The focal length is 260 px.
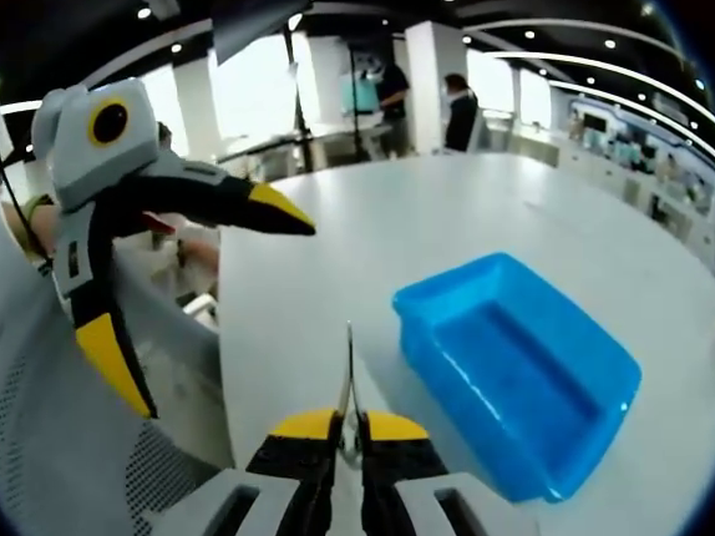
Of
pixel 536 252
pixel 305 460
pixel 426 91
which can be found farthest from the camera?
pixel 426 91

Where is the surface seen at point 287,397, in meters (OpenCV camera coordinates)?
(-0.051, 0.094, 0.173)

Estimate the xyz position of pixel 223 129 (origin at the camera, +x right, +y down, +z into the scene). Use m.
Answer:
(-1.934, -2.070, 3.144)

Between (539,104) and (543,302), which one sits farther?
(539,104)

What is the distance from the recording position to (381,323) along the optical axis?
0.230 m

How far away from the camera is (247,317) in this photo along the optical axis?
24.5 centimetres

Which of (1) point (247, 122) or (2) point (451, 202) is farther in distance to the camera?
(1) point (247, 122)

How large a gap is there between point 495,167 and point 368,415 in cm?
81.8

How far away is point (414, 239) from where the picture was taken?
1.144ft

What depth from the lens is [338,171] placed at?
68.8cm

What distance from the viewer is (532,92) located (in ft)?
10.410

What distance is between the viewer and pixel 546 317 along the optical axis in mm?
174

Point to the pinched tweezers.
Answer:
(348,365)

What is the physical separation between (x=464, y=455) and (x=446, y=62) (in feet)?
13.663

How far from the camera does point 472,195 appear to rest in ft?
1.597

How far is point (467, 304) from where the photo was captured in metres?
0.220

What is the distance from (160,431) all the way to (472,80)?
471.4 centimetres

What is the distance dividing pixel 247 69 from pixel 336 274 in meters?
4.118
